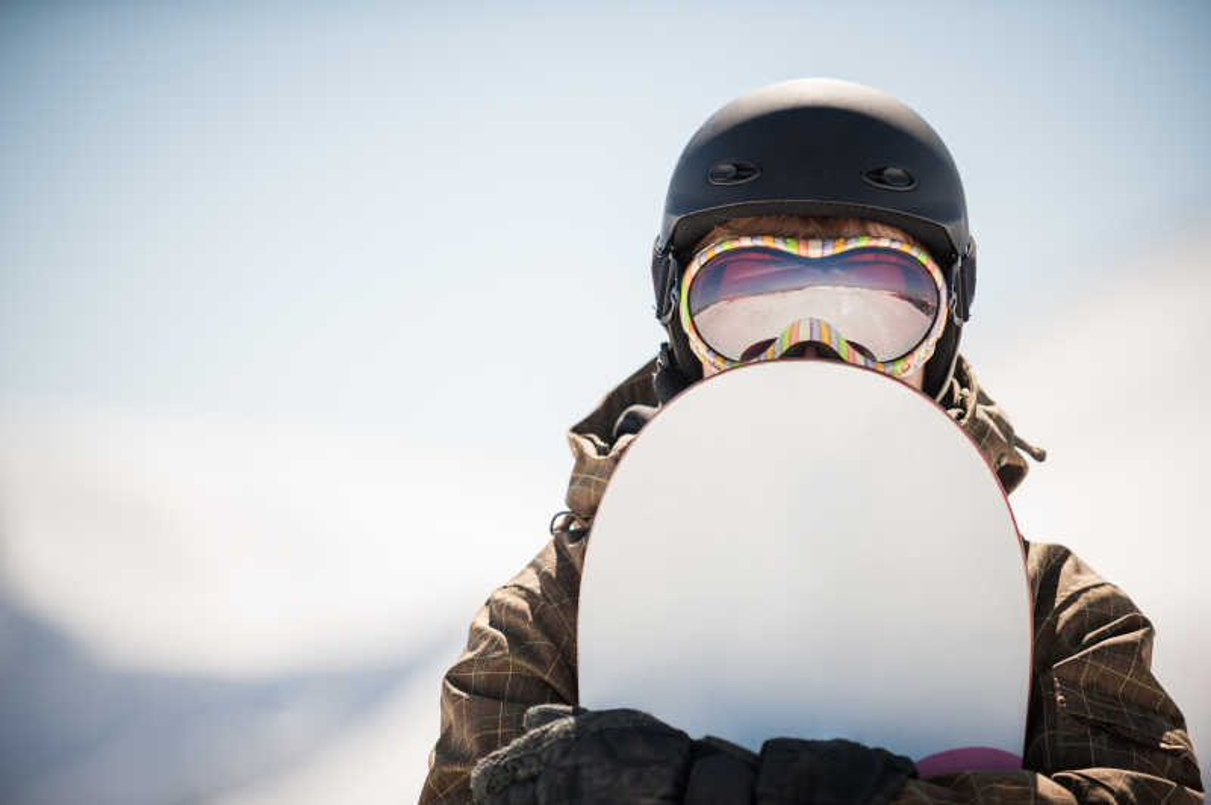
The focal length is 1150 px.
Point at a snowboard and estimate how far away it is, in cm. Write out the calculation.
Position in the image: (809, 572)
Opposite edges: (600, 509), (1027, 640)
Apparent span = sqrt((1027 - 600)^2 + (640 - 509)^2) = 447 px
Physical span: about 23.9 cm
Distance from the camera = focal length * physical span / apparent span = 1150 * 23.9 / 447 = 61.5 cm
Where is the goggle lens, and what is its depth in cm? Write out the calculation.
Position in the image: (821, 292)
Opposite edges: (691, 298), (939, 298)
Apparent span = 939 - 691 = 248 px
Physical span: about 17.2 cm
Distance from the camera = focal length * physical span / apparent span = 1150 * 17.2 / 248 = 79.8 cm
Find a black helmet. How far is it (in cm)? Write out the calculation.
Position in the image: (819, 182)
Opposite edges: (674, 176), (961, 197)
Apparent span = sqrt((961 - 674)^2 + (197 - 176)^2) = 288 px
Physical span: about 21.2 cm
Distance from the camera = focal length * physical span / apparent span = 1150 * 21.2 / 288 = 84.7 cm
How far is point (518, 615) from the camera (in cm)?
71.4
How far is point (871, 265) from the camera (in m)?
0.789
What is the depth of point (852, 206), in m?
0.805
